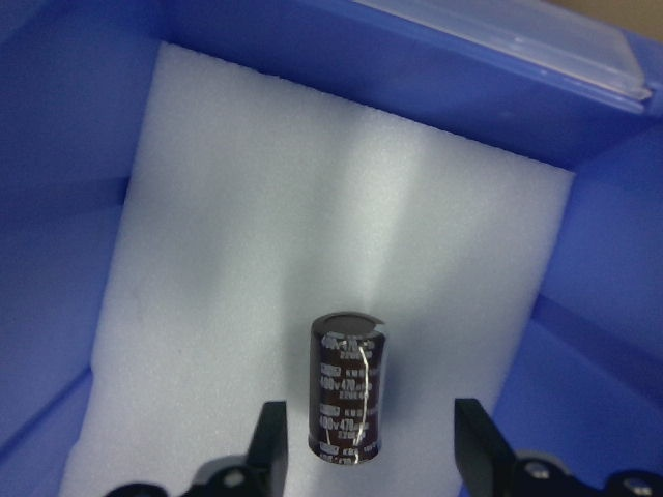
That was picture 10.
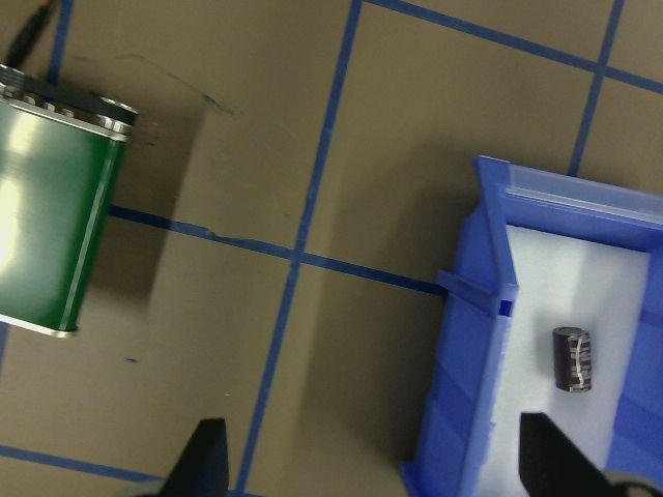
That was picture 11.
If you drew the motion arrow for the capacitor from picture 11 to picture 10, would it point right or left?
left
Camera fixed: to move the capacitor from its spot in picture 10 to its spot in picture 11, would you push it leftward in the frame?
no
